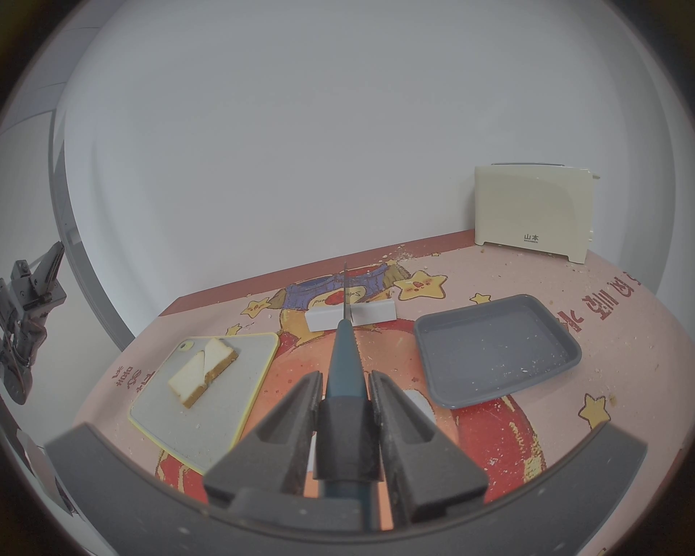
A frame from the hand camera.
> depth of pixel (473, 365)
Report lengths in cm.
13.8cm
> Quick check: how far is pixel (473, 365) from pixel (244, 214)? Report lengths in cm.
52.7cm
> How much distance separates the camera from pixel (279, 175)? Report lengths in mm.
378mm
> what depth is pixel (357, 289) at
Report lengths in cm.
31.4cm
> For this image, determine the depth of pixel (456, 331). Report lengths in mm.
176mm
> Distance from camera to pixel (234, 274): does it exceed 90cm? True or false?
false
